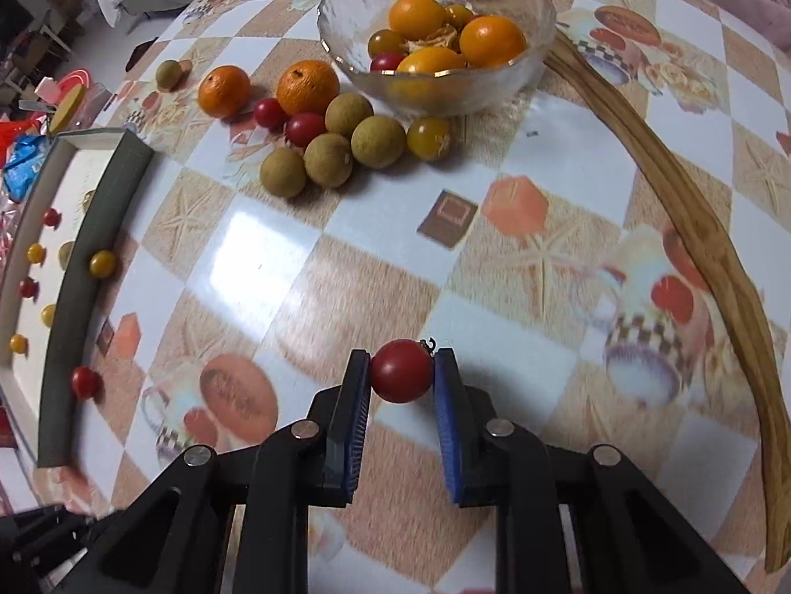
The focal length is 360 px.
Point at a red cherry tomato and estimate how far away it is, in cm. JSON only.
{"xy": [403, 366], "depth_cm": 11.2}
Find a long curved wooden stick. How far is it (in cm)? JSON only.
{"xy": [703, 235], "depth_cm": 12.5}
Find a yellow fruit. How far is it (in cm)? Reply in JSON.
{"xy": [416, 17], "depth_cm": 16.8}
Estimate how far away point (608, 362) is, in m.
0.13
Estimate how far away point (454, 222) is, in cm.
16.1
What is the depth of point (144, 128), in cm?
24.3
